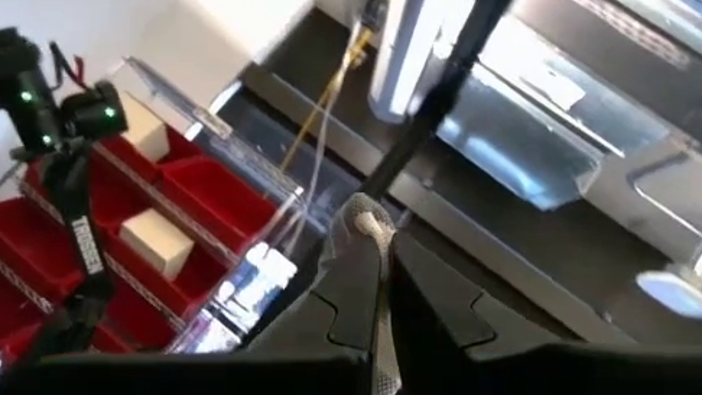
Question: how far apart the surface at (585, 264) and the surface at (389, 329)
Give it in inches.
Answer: ~146.3in

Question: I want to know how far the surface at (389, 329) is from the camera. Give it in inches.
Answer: ~3.8in

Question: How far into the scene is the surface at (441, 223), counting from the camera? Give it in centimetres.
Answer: ~348.2cm

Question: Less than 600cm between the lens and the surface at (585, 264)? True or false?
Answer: true

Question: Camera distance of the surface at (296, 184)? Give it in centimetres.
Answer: ~261.7cm

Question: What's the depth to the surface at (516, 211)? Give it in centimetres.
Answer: ~350.2cm

